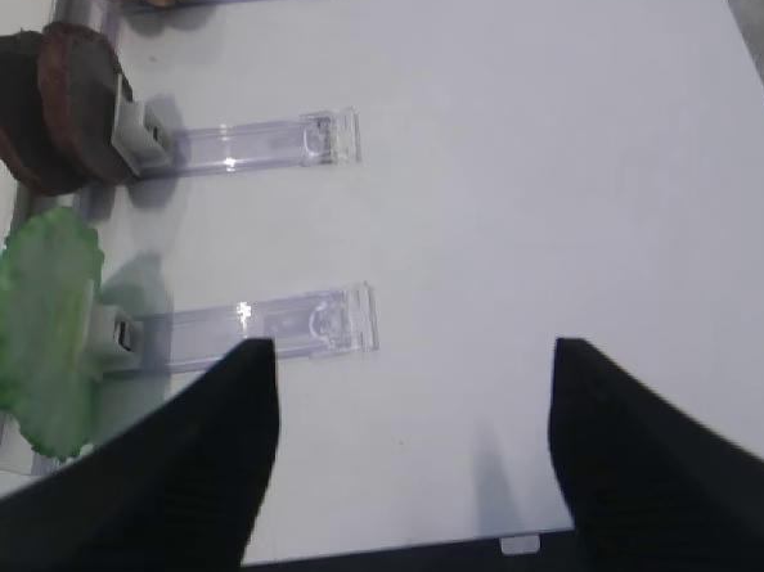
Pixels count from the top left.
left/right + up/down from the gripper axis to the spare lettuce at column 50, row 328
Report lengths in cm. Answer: 15.9 cm left, then 6.6 cm down
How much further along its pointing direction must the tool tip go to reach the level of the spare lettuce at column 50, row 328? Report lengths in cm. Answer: 14.2 cm
